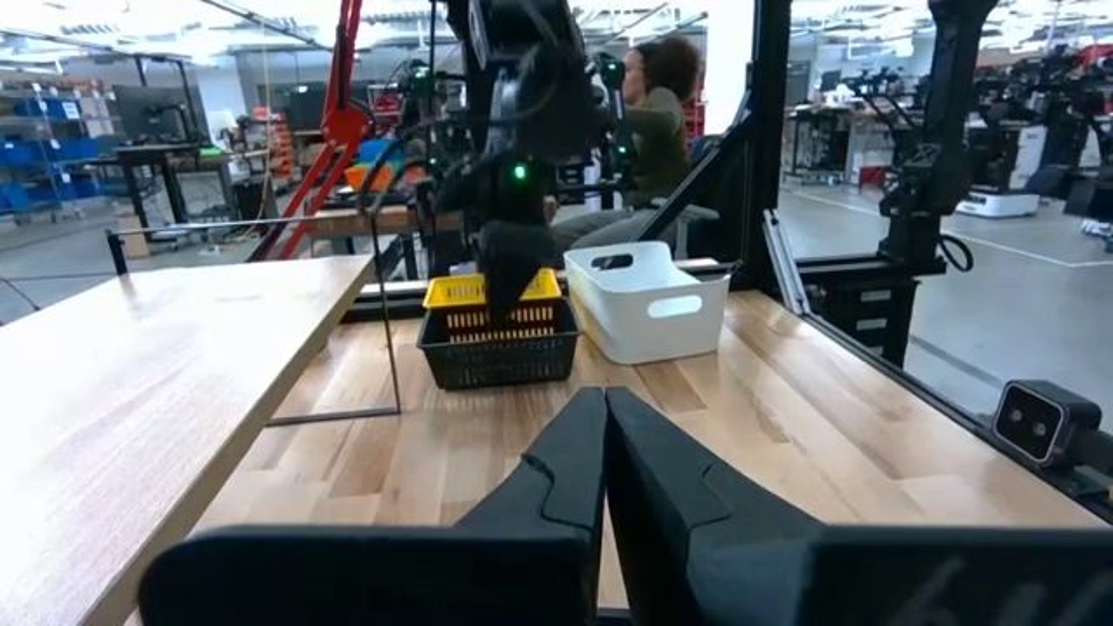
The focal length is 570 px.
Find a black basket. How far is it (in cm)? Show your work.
Pixel: (519, 353)
Edge pixels: (423, 350), (576, 338)
Size in the image = √((576 - 423)² + (350 - 338)²) = 153 px
Physical size ≈ 14.5 cm
Depth = focal length × physical size / size in the image = 570 × 14.5 / 153 = 54.0 cm
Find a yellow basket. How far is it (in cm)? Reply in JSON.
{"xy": [454, 289], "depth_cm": 65.0}
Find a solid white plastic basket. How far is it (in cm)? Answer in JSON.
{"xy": [651, 312], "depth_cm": 56.3}
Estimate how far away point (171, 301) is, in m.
0.379
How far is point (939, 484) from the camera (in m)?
0.383
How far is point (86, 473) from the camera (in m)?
0.191
